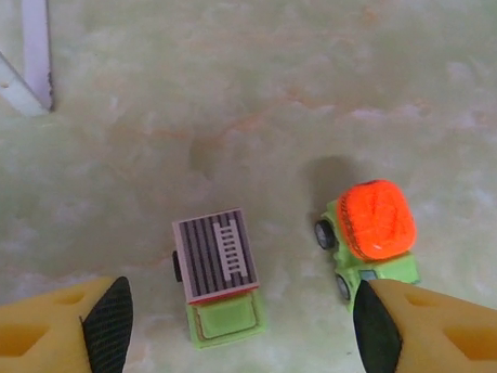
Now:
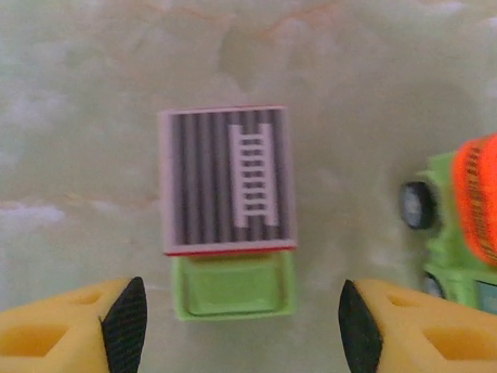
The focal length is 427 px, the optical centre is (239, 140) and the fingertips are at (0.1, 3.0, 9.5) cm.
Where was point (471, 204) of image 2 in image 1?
[347, 228]
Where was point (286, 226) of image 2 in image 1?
[252, 274]
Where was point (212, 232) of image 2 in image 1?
[213, 286]
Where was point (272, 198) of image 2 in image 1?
[242, 261]
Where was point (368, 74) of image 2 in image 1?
[284, 157]
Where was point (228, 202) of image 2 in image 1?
[219, 267]
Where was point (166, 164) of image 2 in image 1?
[181, 251]
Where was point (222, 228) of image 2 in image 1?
[218, 282]
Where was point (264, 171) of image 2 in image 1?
[236, 246]
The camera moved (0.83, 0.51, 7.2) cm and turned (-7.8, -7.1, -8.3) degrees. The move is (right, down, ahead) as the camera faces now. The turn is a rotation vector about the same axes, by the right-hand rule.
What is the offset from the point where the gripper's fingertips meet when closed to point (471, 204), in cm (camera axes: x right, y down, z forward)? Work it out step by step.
Match in image 1: (347, 228)
Lens distortion: small
Corrected for the turn = (347, 228) rotated by (7.8, 7.1, 8.3) degrees = (392, 190)
Disparity in x = 392 - 471 = -79 px
Pixels from centre = 392 - 239 = 153 px
Depth = (focal length * move right - pixels from centre * move ahead) / disparity = (427 * 0.83 - 153 * 7.2) / (-79) = (354.41 - 1101.6) / (-79) = -747.19 / (-79) = 9.5 cm
Right of the camera = (x - centre x) * depth / focal length = (471 - 239) * 9.5 / 427 = 5.2 cm
Down from the camera = (y - centre y) * depth / focal length = (204 - 140) * 9.5 / 427 = 1.4 cm
From the fingertips = (right, down, depth) - fingertips = (5.2, 1.4, 9.5) - (0.1, 3.0, 9.5) = (5.1, -1.6, 0.0) cm
Between the fingers? no
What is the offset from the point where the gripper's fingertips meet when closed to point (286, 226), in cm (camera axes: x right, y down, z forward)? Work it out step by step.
Match in image 1: (252, 274)
Lens distortion: small
Corrected for the turn = (252, 274) rotated by (7.8, 7.1, 8.3) degrees = (289, 218)
Disparity in y = 218 - 226 = -8 px, too small to triangulate
Depth: about 8.3 cm
Right of the camera = (x - centre x) * depth / focal length = (286 - 239) * 8.3 / 427 = 0.9 cm
Down from the camera = (y - centre y) * depth / focal length = (226 - 140) * 8.3 / 427 = 1.7 cm
From the fingertips = (right, down, depth) - fingertips = (0.9, 1.7, 8.3) - (0.1, 3.0, 9.5) = (0.8, -1.3, -1.2) cm
Between the fingers? maybe
